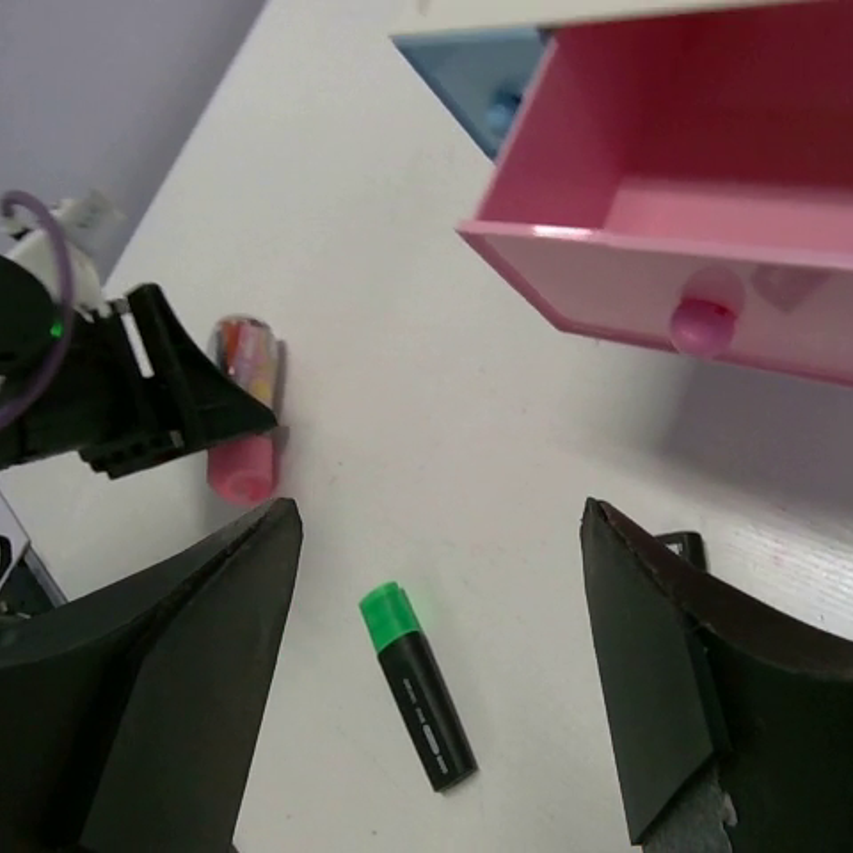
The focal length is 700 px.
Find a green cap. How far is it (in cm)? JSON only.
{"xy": [388, 613], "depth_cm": 36.7}
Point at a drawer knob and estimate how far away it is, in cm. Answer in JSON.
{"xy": [704, 327], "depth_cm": 20.6}
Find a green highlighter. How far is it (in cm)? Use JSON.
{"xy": [420, 692], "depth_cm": 34.3}
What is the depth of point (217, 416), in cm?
42.0
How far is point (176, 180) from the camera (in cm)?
72.0
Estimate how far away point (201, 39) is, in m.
0.761
